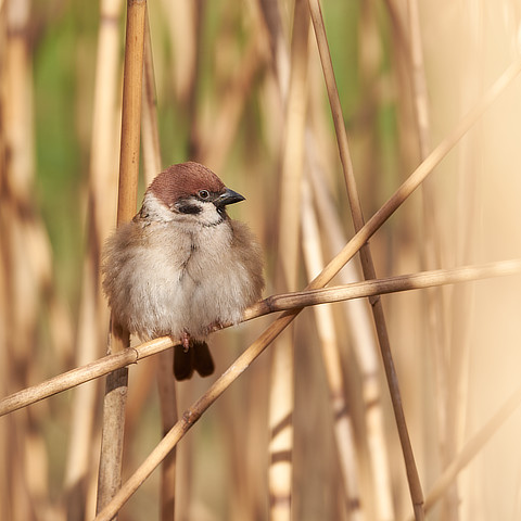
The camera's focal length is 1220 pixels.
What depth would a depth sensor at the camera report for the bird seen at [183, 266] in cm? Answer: Approx. 49.3 centimeters.
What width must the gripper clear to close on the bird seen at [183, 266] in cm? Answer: Approx. 6.5 centimeters.
